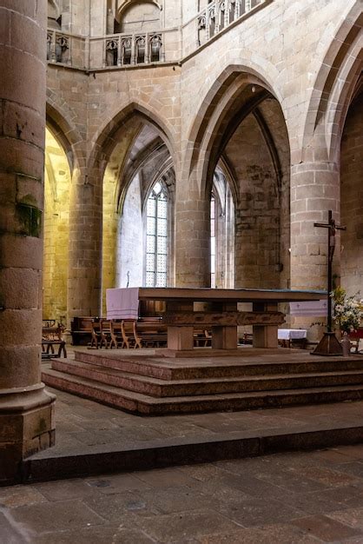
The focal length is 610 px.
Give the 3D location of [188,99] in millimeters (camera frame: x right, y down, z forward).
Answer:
(185, -4328, 15234)

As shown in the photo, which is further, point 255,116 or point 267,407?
point 255,116

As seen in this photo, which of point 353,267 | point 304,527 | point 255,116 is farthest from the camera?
point 255,116

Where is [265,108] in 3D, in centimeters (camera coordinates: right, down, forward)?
(245, -478, 1773)

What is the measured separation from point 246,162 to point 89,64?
5857 mm

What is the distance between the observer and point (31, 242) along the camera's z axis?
399 centimetres

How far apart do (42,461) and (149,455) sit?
2.39 ft

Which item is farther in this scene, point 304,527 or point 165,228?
point 165,228

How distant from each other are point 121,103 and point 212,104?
2.76 meters

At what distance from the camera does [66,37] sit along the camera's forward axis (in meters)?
16.2

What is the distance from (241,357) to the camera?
302 inches

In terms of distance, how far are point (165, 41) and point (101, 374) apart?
11.4 m

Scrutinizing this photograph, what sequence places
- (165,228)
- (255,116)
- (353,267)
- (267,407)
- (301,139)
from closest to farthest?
(267,407), (301,139), (353,267), (255,116), (165,228)

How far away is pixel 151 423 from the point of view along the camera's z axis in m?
5.14

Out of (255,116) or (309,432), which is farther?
(255,116)

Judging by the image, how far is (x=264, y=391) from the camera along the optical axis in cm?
644

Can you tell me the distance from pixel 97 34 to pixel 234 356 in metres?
11.9

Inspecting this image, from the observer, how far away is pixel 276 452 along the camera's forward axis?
15.0 feet

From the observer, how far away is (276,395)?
6.16 m

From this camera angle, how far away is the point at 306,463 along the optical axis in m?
4.25

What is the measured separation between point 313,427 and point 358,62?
26.2 ft

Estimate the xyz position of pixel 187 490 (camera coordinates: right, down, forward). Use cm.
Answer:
(3, 130, 361)

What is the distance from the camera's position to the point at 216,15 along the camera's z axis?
14.3 meters
